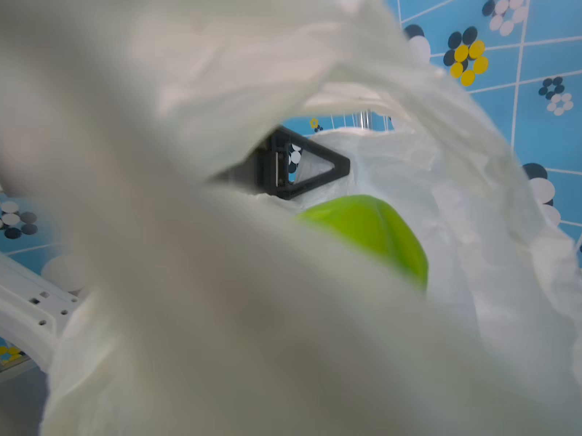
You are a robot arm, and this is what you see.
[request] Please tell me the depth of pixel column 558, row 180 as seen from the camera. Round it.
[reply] 17 inches
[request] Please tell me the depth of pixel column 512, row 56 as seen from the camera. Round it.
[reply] 17 inches
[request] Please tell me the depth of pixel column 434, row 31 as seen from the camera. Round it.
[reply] 22 inches
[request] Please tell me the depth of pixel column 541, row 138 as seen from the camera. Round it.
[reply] 17 inches
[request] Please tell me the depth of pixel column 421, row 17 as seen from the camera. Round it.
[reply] 22 inches
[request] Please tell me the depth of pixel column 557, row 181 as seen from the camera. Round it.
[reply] 17 inches
